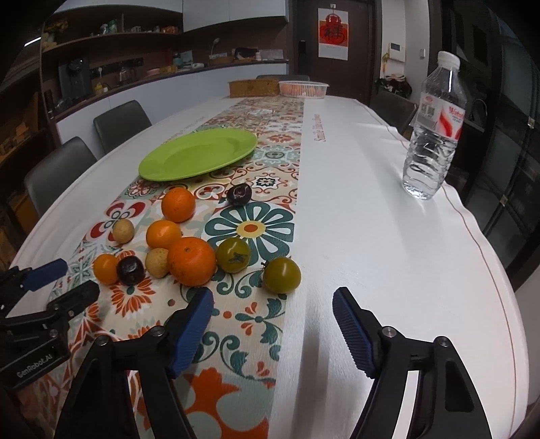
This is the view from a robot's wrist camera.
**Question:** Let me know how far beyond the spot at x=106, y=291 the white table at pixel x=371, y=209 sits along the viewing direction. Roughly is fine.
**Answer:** It's 8 centimetres deeper.

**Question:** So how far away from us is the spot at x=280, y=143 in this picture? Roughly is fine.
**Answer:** The spot at x=280, y=143 sits about 38 centimetres away.

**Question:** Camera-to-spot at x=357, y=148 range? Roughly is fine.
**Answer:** Maybe 37 centimetres.

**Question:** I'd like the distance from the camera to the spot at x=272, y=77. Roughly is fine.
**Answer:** Roughly 108 centimetres from the viewpoint.

